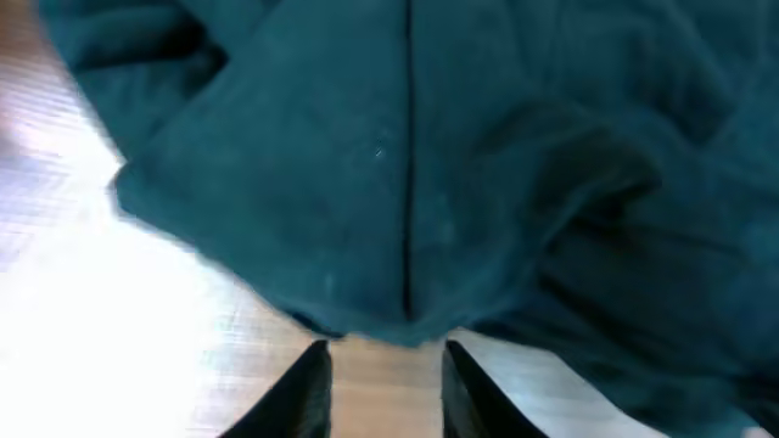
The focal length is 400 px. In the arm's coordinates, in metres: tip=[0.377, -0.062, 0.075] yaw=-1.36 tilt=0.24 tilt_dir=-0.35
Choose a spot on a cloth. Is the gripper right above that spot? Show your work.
Cloth: at (480, 164)
Spot straight below the gripper: (376, 316)
Gap right in the image ~ 0.033 m
Gap up in the image ~ 0.043 m
Image right, in the arm's axes = (cos(yaw), sin(yaw)) = (cos(-1.36), sin(-1.36)) = (0.209, -0.978)
Image up, in the arm's axes = (-sin(yaw), cos(yaw)) = (0.978, 0.209)
Move = gap right * image right + gap up * image up = 0.033 * (0.209, -0.978) + 0.043 * (0.978, 0.209) = (0.049, -0.023) m
New position = tip + move = (0.377, -0.062) + (0.049, -0.023) = (0.426, -0.085) m
Distance to move = sqrt(0.049**2 + (-0.023)**2) = 0.054 m
Lined up (within 0.02 m)? 0.054 >= 0.02, so no
